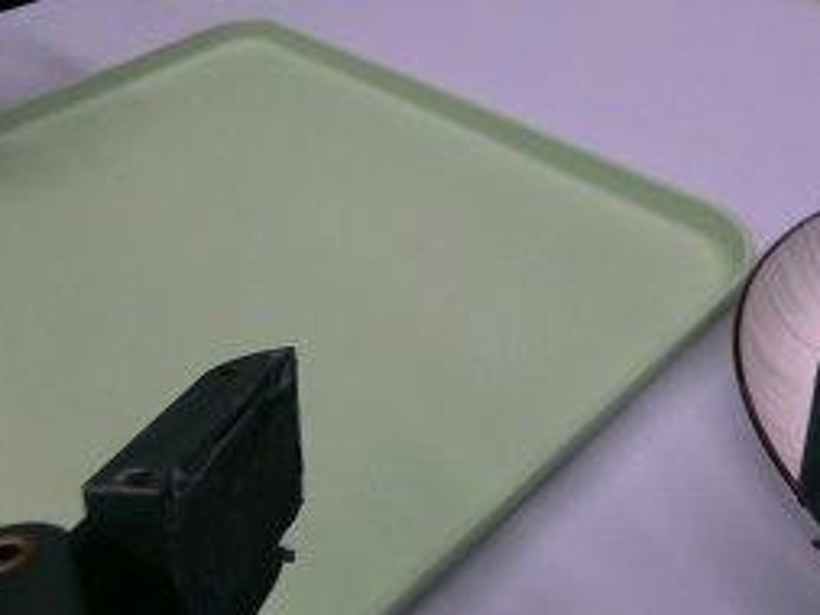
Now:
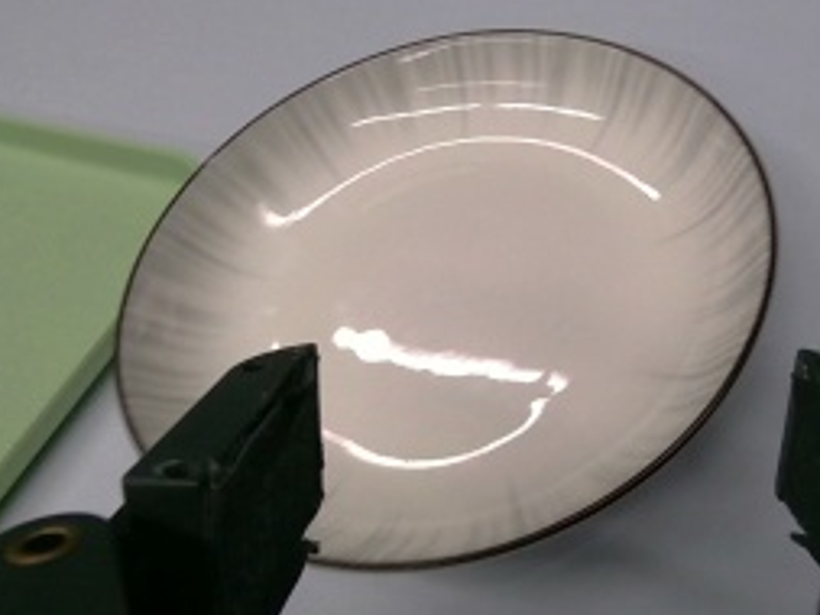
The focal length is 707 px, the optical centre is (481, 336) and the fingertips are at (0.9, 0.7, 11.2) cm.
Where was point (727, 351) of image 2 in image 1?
out of view
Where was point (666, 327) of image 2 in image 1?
out of view
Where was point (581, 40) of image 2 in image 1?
out of view
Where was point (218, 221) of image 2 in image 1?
[795, 289]
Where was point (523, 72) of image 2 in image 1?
out of view
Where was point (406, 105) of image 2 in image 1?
out of view
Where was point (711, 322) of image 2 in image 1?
out of view
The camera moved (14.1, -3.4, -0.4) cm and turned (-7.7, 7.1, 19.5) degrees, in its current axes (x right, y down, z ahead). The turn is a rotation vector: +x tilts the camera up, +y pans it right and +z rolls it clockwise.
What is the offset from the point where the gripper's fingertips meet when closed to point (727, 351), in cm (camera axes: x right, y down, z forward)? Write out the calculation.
Match in image 1: out of view, so can't triangulate
Depth by eye ≈ 16.6 cm
Right of the camera = (x − centre x) × depth / focal length = (727 − 481) × 16.6 / 707 = 5.8 cm
Down from the camera = (y − centre y) × depth / focal length = (351 − 336) × 16.6 / 707 = 0.4 cm
From the fingertips = (right, down, depth) − fingertips = (5.8, 0.4, 16.6) − (0.9, 0.7, 11.2) = (4.9, -0.3, 5.4) cm
Between the fingers? no
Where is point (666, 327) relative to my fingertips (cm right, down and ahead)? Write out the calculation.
Match in image 1: out of view, so can't triangulate
Depth by eye ≈ 19.1 cm
Right of the camera = (x − centre x) × depth / focal length = (666 − 481) × 19.1 / 707 = 5.0 cm
Down from the camera = (y − centre y) × depth / focal length = (327 − 336) × 19.1 / 707 = -0.2 cm
From the fingertips = (right, down, depth) − fingertips = (5.0, -0.2, 19.1) − (0.9, 0.7, 11.2) = (4.1, -0.9, 7.9) cm
Between the fingers? no
